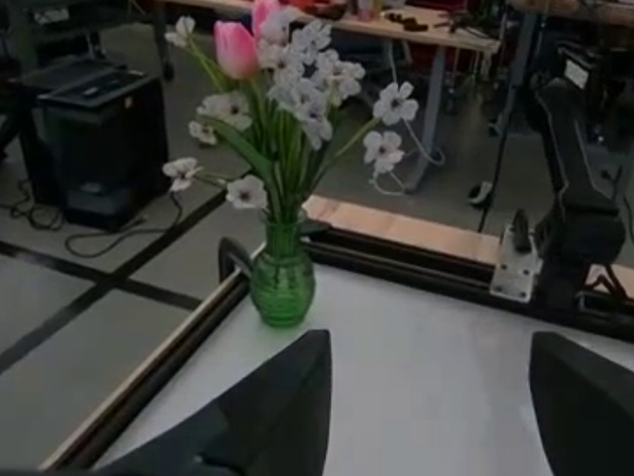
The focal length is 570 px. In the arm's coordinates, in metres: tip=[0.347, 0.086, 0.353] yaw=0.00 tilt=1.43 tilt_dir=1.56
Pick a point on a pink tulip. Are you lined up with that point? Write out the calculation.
Pink tulip: at (235, 44)
Where the gripper would land, going straight down: below the image
Offset right in the image ≈ -0.132 m
Offset up in the image ≈ 0.389 m
Image right, in the arm's axes = (cos(yaw), sin(yaw)) = (cos(0.00), sin(0.00)) = (1.000, 0.000)
Image up, in the arm's axes = (-sin(yaw), cos(yaw)) = (0.000, 1.000)
Move = offset right * image right + offset up * image up = -0.132 * (1.000, 0.000) + 0.389 * (0.000, 1.000) = (-0.132, 0.389) m
Goal = tip + move = (0.347, 0.086) + (-0.132, 0.389) = (0.215, 0.475) m
Length of the move = sqrt((-0.132)^2 + 0.389^2) = 0.411 m
Lined up (within 0.02 m)? 0.411 >= 0.02, so no
